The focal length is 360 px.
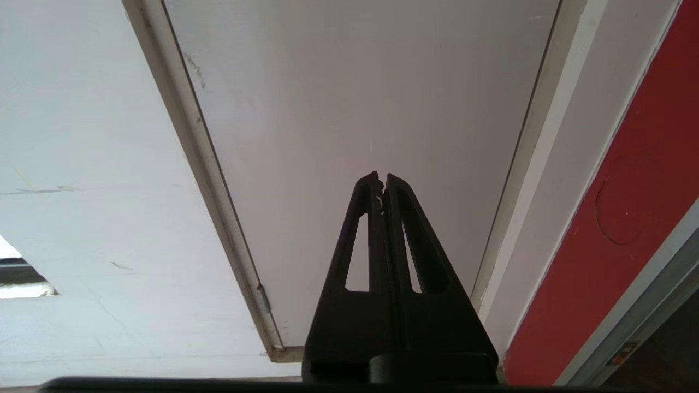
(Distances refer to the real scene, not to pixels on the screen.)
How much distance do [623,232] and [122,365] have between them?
128.8 cm

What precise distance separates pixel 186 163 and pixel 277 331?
0.59 metres

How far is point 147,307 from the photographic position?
83.6 centimetres

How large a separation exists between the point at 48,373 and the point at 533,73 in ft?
4.87

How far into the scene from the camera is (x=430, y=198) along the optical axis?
66.6cm

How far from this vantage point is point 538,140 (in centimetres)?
58.1

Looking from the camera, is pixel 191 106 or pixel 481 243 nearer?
pixel 191 106

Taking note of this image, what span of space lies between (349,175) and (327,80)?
17.5 cm

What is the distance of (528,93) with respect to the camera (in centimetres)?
53.5

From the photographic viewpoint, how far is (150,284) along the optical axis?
2.556ft

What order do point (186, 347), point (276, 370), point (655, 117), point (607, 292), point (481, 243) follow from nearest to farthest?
1. point (655, 117)
2. point (607, 292)
3. point (481, 243)
4. point (186, 347)
5. point (276, 370)

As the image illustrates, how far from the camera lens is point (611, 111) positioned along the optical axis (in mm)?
515

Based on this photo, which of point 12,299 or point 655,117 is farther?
point 12,299

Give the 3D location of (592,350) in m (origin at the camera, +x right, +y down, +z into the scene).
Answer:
(0.420, 0.264, 0.611)

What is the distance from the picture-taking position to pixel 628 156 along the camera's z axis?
510 mm

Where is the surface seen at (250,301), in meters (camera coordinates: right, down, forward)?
(-0.240, 0.243, 0.844)

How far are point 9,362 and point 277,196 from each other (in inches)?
40.89

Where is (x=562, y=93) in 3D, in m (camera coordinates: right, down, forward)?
(0.309, -0.155, 0.516)

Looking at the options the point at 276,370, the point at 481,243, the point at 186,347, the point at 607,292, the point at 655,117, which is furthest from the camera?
the point at 276,370

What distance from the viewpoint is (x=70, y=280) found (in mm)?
768

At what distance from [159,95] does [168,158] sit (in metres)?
0.11

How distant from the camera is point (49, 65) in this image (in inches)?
18.34

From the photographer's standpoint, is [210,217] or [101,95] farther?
[210,217]
